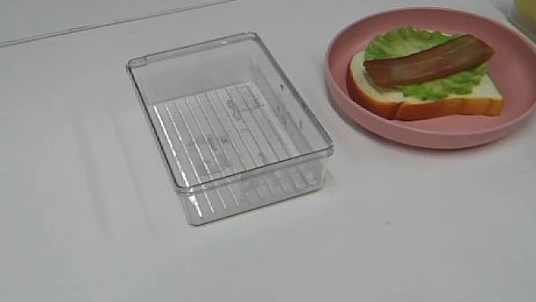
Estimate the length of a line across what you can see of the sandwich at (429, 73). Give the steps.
True size ≈ 13.2 cm
Edge pixels: (347, 73), (487, 73)
Apparent size = 487 − 347 = 140 px
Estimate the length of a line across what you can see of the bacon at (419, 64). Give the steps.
True size ≈ 12.3 cm
Edge pixels: (372, 77), (489, 46)
Apparent size = √((489 − 372)² + (77 − 46)²) = 121 px
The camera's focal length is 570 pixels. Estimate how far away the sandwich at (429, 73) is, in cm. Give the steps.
Distance from the camera = focal length × true size ÷ apparent size = 570 × 13.2 ÷ 140 = 53.7 cm
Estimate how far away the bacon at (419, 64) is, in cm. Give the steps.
Distance from the camera = focal length × true size ÷ apparent size = 570 × 12.3 ÷ 121 = 57.9 cm
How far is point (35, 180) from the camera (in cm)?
51.5
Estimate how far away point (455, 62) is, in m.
0.56
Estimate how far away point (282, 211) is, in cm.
48.3
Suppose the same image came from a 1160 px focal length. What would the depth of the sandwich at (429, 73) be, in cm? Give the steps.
Distance from the camera = focal length × true size ÷ apparent size = 1160 × 13.2 ÷ 140 = 109.4 cm
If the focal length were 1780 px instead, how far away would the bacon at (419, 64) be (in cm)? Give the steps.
Distance from the camera = focal length × true size ÷ apparent size = 1780 × 12.3 ÷ 121 = 180.9 cm
